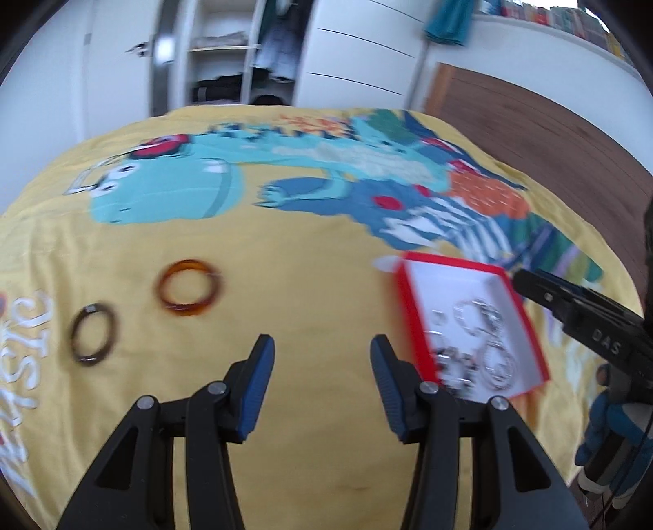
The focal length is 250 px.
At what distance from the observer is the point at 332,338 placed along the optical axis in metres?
0.252

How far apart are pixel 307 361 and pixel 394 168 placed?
559 millimetres

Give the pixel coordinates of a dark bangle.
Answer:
[76,338]

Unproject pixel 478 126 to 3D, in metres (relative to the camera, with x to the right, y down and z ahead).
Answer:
(0.745, -0.720, 0.881)

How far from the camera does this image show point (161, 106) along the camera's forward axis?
1162 mm

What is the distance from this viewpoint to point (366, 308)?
28.3 centimetres

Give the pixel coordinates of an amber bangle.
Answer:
(163,288)

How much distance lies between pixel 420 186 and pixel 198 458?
2.054ft

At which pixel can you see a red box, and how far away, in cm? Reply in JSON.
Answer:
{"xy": [449, 261], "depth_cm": 32.5}

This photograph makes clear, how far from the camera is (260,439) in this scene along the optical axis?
0.173 metres

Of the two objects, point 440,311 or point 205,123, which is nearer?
point 440,311

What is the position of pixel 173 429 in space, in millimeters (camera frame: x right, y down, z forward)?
(-50, 51, 61)

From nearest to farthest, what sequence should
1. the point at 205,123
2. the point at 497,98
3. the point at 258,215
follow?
the point at 258,215, the point at 205,123, the point at 497,98

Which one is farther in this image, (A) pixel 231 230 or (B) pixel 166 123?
(B) pixel 166 123

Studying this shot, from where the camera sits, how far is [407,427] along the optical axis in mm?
63

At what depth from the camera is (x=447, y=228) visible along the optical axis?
1.452ft

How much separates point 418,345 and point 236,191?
0.369 m

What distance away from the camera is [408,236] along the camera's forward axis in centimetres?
39.0

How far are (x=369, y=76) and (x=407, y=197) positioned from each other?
123.0 cm

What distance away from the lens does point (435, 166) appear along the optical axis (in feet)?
2.168
